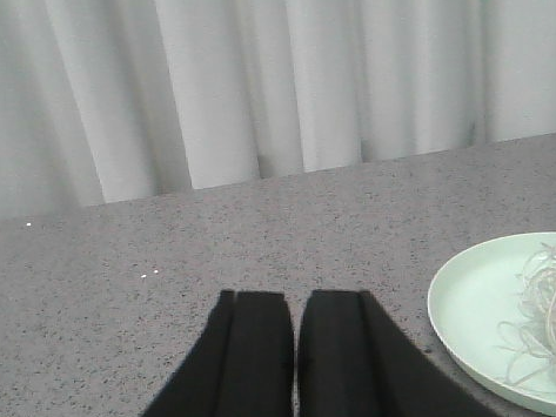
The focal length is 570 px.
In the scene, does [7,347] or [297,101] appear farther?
[297,101]

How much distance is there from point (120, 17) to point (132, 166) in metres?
0.169

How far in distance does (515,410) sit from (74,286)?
0.388m

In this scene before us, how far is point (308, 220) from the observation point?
0.581 meters

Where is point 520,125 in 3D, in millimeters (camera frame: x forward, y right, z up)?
(690, 294, 101)

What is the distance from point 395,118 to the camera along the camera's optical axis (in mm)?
698

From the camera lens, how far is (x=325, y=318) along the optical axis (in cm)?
10.6

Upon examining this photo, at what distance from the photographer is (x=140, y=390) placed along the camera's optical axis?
400 mm

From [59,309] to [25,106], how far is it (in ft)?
0.985

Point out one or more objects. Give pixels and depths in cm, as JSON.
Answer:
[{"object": "plate", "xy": [474, 305], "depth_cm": 41.5}]

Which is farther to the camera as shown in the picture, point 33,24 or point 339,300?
point 33,24

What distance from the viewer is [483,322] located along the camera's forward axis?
1.307 feet

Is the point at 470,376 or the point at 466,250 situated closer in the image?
the point at 470,376

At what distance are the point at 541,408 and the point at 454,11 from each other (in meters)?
0.462

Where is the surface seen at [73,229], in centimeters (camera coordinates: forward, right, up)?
(65.2, -22.7, -2.3)

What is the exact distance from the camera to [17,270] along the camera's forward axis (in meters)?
0.588

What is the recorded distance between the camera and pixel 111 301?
0.508 meters

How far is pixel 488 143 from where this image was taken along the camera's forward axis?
0.683m
